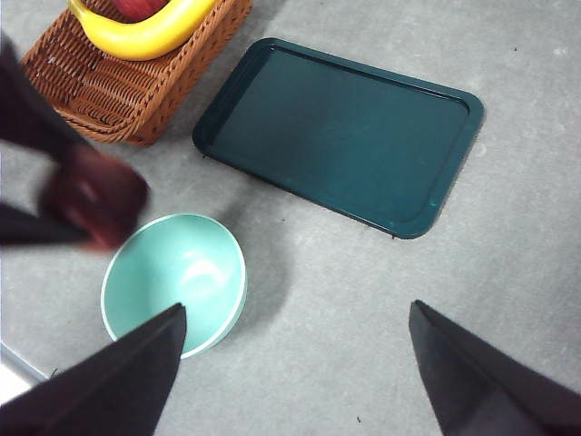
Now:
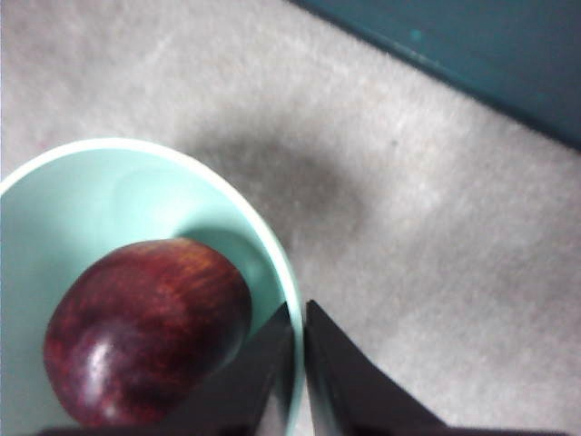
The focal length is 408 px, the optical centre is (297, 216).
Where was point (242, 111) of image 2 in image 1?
[221, 210]
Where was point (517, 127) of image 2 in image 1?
[328, 210]
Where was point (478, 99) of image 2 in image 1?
[313, 201]
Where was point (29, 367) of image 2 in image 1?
[126, 308]
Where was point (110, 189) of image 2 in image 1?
[167, 236]
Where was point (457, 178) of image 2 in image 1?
[307, 230]
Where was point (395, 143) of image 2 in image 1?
[283, 218]
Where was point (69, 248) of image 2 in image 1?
[145, 263]
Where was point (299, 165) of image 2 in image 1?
[245, 230]
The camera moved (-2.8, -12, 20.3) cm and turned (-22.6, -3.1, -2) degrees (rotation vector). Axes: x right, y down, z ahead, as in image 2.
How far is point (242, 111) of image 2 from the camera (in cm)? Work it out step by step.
Same point in image 1: (221, 210)
Lens distortion: small
Without the rotation = (221, 210) rotated by (22.6, 3.1, 2) degrees = (241, 37)
Disparity in y = 37 − 111 = -74 px
Pixels from centre = 37 − 216 = -179 px
Depth = (focal length × move down − pixels from centre × move ahead) ÷ disparity = (408 × (-12) − (-179) × 20.3) ÷ (-74) = (-4896 − (-3633.7)) ÷ (-74) = -1262.3 ÷ (-74) = 17.1 cm
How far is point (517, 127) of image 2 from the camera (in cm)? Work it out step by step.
Same point in image 1: (328, 210)
Lens distortion: small
Without the rotation = (328, 210) rotated by (22.6, 3.1, 2) degrees = (358, 40)
Disparity in x = 358 − 517 = -159 px
Pixels from centre = 358 − 297 = 61 px
Depth = (focal length × move right − pixels from centre × move ahead) ÷ disparity = (408 × (-2.8) − 61 × 20.3) ÷ (-159) = (-1142.4 − 1238.3) ÷ (-159) = -2380.7 ÷ (-159) = 15.0 cm
